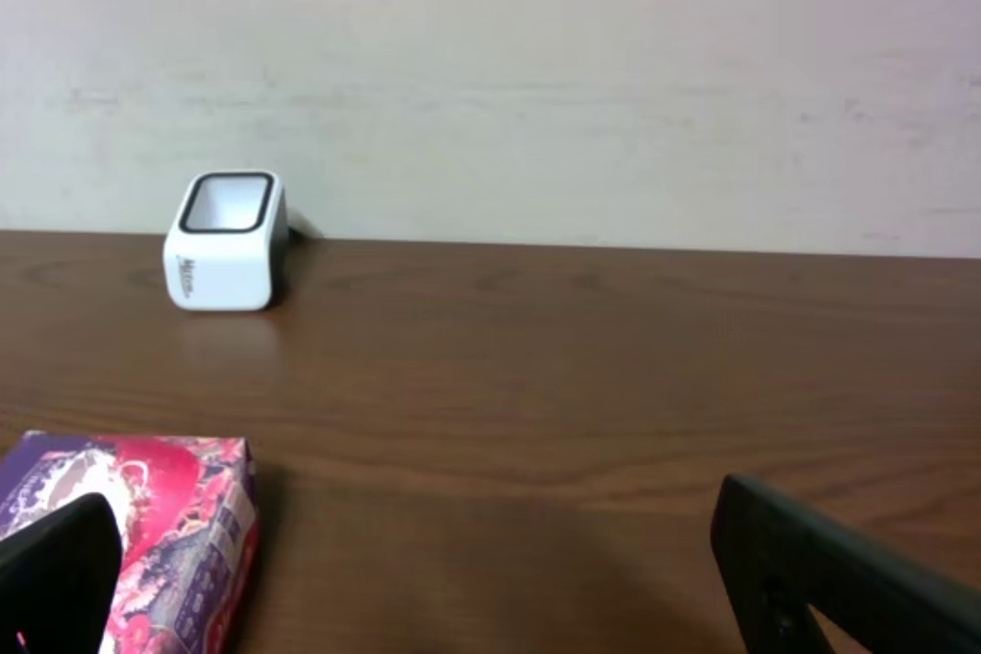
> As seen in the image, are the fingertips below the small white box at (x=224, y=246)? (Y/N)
Y
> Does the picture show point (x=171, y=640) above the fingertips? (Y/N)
N
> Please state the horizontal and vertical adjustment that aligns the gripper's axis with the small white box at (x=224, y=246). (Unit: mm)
Left: 144mm / down: 66mm
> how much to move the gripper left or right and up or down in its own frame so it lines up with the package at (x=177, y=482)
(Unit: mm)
Left: 97mm / down: 94mm
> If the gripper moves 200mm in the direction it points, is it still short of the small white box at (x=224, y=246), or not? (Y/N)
Y
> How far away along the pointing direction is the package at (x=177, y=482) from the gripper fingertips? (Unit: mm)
128mm
